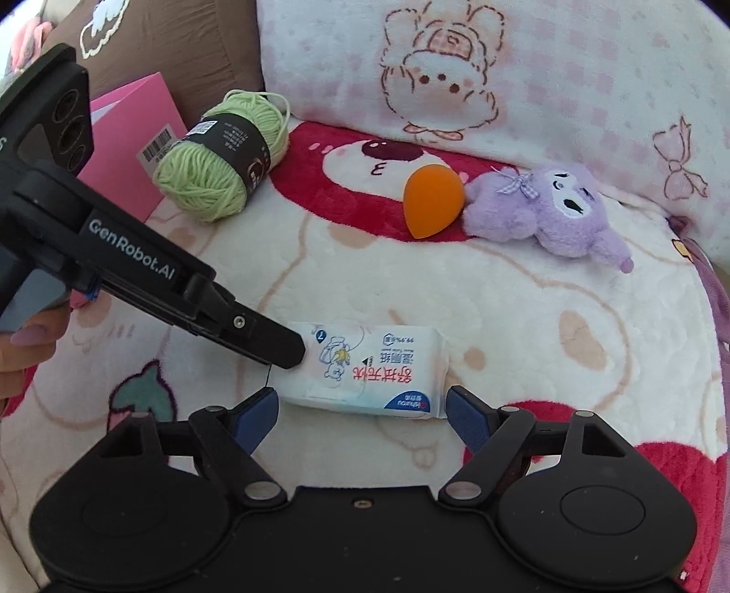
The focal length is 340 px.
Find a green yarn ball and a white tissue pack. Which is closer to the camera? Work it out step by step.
Green yarn ball: pixel (219, 160), depth ≈ 20.4 cm
White tissue pack: pixel (365, 370), depth ≈ 13.9 cm
Comparison: 13.9 < 20.4
Closer to the camera: white tissue pack
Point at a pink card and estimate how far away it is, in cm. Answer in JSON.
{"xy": [132, 137], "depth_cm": 21.6}
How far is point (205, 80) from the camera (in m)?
0.266
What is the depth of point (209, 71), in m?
0.259
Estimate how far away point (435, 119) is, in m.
0.247
